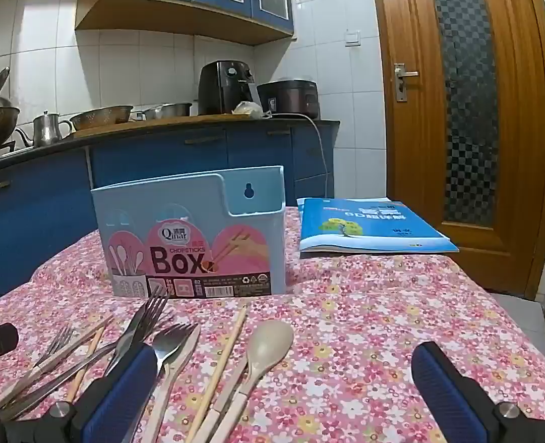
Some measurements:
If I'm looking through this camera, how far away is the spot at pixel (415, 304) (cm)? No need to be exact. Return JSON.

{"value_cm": 23}

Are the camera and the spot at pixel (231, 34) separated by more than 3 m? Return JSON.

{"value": false}

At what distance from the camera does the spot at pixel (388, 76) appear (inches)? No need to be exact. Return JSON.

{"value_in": 50}

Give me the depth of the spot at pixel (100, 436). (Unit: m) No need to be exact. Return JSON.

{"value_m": 0.06}

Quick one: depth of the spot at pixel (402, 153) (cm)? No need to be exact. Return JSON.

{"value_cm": 129}

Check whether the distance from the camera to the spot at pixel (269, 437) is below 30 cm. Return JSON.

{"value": true}

